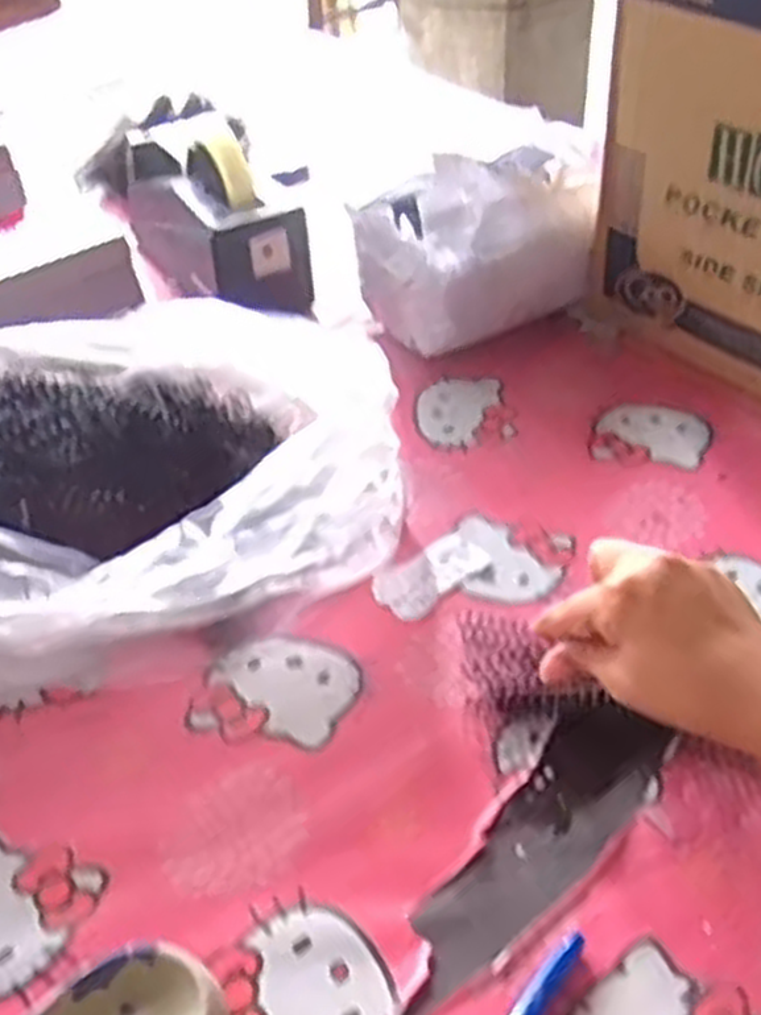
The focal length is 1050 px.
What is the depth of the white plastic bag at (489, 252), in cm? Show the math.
Edges: (354, 241), (593, 241)
Actual span ≈ 18.3 cm
Span in pixels = 593 - 354 = 239 px
Depth = focal length · actual span / span in pixels = 1050 · 18.3 / 239 = 80.4 cm
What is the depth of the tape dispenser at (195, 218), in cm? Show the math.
Edges: (126, 118), (303, 316)
Actual span ≈ 21.2 cm
Span in pixels = √((303 - 126)² + (316 - 118)²) = 266 px
Depth = focal length · actual span / span in pixels = 1050 · 21.2 / 266 = 83.7 cm
